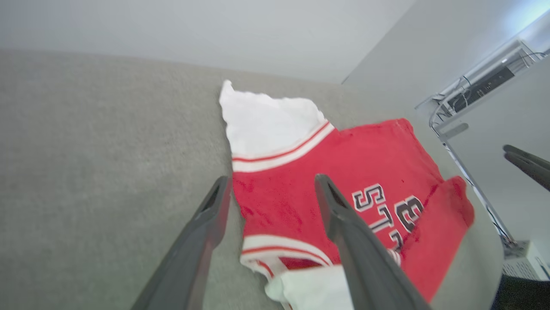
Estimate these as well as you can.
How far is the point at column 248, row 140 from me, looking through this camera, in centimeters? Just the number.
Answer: 24.6
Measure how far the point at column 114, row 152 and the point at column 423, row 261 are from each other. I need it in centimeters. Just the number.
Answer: 37.6
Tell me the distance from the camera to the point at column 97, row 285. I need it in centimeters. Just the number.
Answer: 13.9
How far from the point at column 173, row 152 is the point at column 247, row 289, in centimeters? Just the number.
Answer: 14.6
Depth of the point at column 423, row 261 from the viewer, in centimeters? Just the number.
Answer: 26.2
